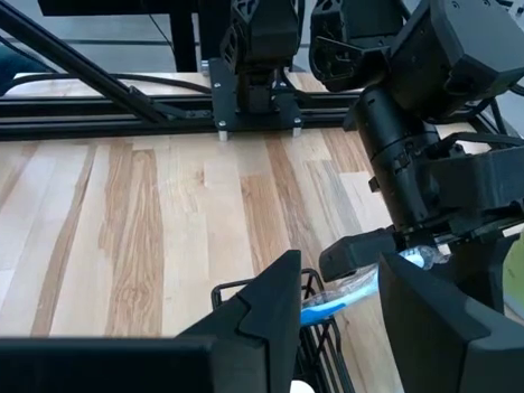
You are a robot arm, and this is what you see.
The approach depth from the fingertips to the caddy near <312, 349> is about 150 millimeters.
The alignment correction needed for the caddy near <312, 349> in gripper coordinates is 4 millimeters left and 171 millimeters down.
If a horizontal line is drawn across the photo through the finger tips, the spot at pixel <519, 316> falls below it.
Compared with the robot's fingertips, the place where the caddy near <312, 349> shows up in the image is lower.
